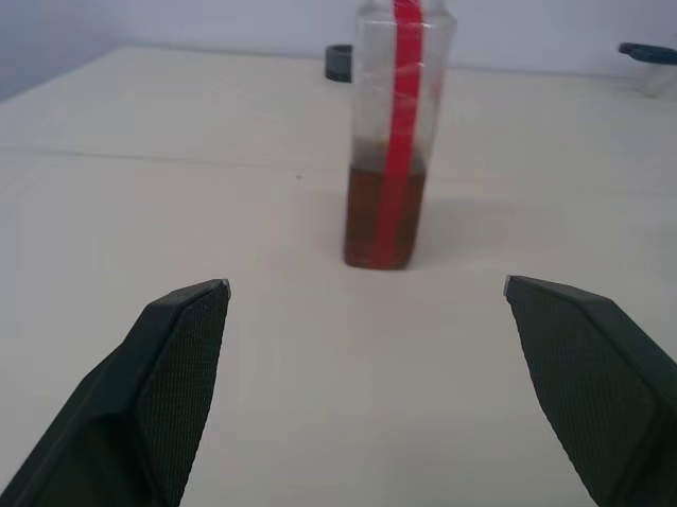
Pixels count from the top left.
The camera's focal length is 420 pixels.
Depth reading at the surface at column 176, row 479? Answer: 6.9 cm
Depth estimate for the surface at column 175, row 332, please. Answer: 7.0 cm
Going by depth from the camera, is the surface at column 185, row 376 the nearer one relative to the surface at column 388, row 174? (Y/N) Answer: Y
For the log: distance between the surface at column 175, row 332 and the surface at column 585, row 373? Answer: 7.1 cm
